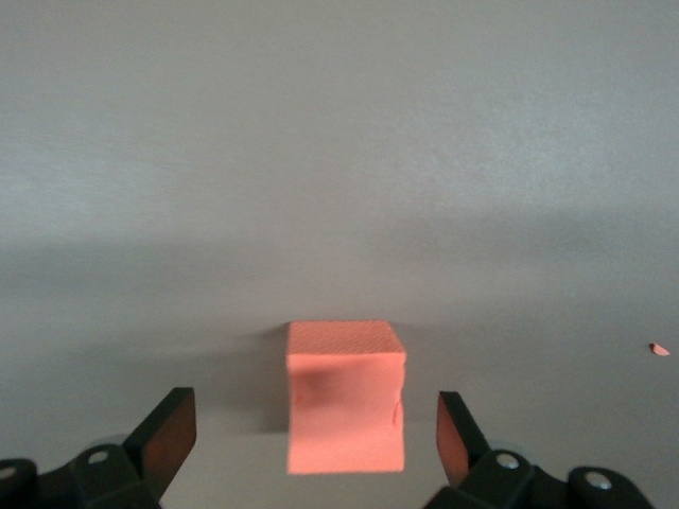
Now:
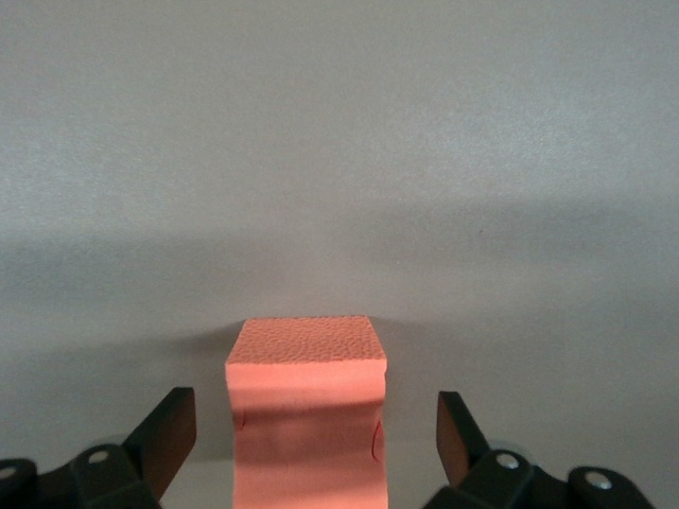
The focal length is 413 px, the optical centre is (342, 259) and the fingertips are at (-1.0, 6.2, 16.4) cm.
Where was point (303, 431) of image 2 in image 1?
[342, 408]
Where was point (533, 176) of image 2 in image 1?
[534, 184]
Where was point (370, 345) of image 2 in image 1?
[392, 342]
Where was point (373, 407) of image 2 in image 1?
[394, 391]
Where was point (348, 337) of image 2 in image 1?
[374, 336]
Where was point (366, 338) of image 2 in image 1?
[388, 337]
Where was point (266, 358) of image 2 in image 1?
[316, 351]
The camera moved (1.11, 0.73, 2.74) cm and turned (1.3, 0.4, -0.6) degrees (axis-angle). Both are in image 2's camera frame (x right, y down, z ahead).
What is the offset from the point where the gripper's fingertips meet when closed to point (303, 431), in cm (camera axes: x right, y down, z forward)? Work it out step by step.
Match in image 1: (342, 408)
Lens distortion: small
Corrected for the turn = (342, 408) rotated by (-1.3, -0.4, 0.6) degrees = (337, 419)
Parallax in x = 337 − 303 = 34 px
Pixels from centre = 337 − 342 = -5 px
Depth = (focal length × move right − pixels from centre × move ahead) / parallax = (413 × 1.11 − (-5) × 2.74) / 34 = (458.43 − (-13.7)) / 34 = 472.13 / 34 = 13.9 cm
Right of the camera = (x − centre x) × depth / focal length = (303 − 342) × 13.9 / 413 = -1.3 cm
Down from the camera = (y − centre y) × depth / focal length = (431 − 259) × 13.9 / 413 = 5.8 cm
Offset = (right, down, depth) − fingertips = (-1.3, 5.8, 13.9) − (-1.0, 6.2, 16.4) = (-0.3, -0.4, -2.5) cm
Is that point where the fingertips would close? yes
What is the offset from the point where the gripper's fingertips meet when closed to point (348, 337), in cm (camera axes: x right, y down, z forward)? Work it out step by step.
Match in image 1: (374, 336)
Lens distortion: small
Corrected for the turn = (374, 336) rotated by (-1.3, -0.4, 0.6) degrees = (370, 346)
Parallax in x = 370 − 348 = 22 px
Pixels from centre = 370 − 342 = 28 px
Depth = (focal length × move right − pixels from centre × move ahead) / parallax = (413 × 1.11 − 28 × 2.74) / 22 = (458.43 − 76.72) / 22 = 381.71 / 22 = 17.4 cm
Right of the camera = (x − centre x) × depth / focal length = (348 − 342) × 17.4 / 413 = 0.3 cm
Down from the camera = (y − centre y) × depth / focal length = (337 − 259) × 17.4 / 413 = 3.3 cm
Offset = (right, down, depth) − fingertips = (0.3, 3.3, 17.4) − (-1.0, 6.2, 16.4) = (1.3, -2.9, 1.0) cm
Is that point where the fingertips would close? no
